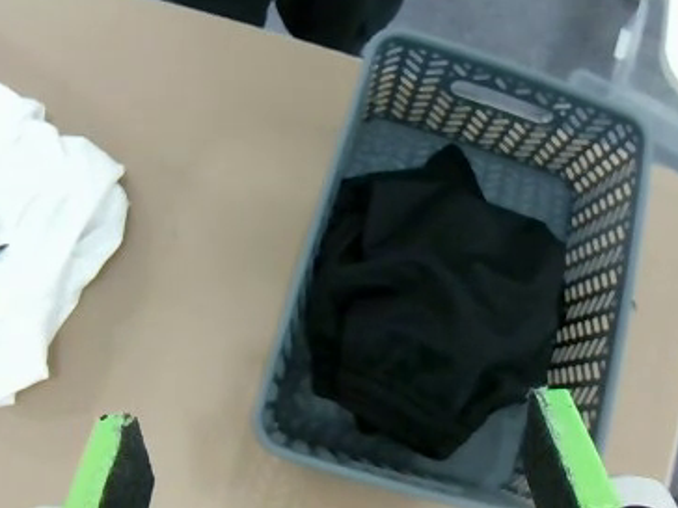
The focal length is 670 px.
Operator: Determine the distance from the black bottoms near <433, 304> to point <40, 270>.
Robot: About 287 mm.
Operator: Where along the depth axis is the black bottoms near <433, 304>, counting from the camera?
Robot: About 404 mm.
Operator: In this picture, how far from the camera is point <449, 153>?
Robot: About 558 mm.
Operator: Distance of point <40, 133> from the lens?
Robot: About 501 mm.
Operator: Depth reading at point <194, 88>?
Robot: About 570 mm.
